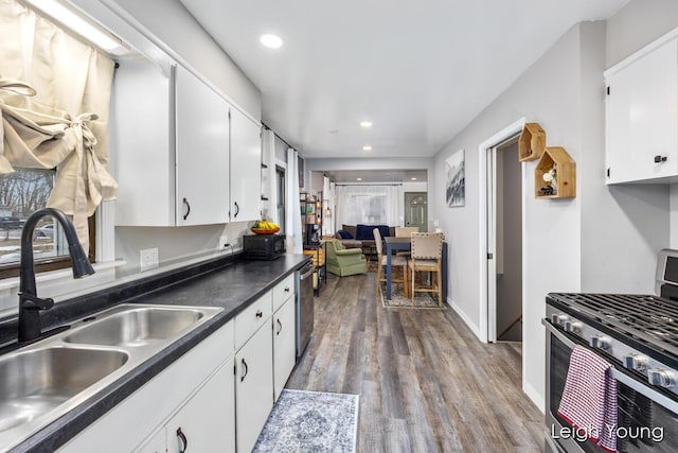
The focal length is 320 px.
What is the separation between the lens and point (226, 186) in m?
2.07

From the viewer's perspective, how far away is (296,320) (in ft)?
8.70

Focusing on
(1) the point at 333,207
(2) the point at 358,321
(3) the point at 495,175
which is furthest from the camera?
(1) the point at 333,207

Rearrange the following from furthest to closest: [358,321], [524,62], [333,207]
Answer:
[333,207], [358,321], [524,62]

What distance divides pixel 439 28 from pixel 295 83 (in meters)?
1.28

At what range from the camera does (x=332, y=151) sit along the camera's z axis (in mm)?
5594

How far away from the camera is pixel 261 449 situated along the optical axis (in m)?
1.79

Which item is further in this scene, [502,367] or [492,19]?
[502,367]

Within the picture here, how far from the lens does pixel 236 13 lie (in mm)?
1777

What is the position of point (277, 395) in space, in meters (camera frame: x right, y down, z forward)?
(-0.42, 1.13, 2.12)

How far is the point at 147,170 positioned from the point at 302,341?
74.7 inches

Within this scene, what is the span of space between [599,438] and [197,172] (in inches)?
81.6

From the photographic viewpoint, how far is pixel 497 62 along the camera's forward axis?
230 cm

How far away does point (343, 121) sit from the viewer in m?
3.82

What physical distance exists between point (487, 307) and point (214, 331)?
293 centimetres

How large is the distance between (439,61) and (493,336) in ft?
8.86

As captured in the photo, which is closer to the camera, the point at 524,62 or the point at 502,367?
the point at 524,62

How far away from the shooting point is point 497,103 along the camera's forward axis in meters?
2.97

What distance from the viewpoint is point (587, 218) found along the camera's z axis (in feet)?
5.73

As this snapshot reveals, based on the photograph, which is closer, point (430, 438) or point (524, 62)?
point (430, 438)

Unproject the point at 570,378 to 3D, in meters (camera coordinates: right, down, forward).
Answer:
(0.94, 0.61, 1.27)

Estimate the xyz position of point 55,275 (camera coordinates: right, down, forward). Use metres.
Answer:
(-1.08, 0.19, 1.21)

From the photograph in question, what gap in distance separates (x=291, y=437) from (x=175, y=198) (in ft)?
5.01
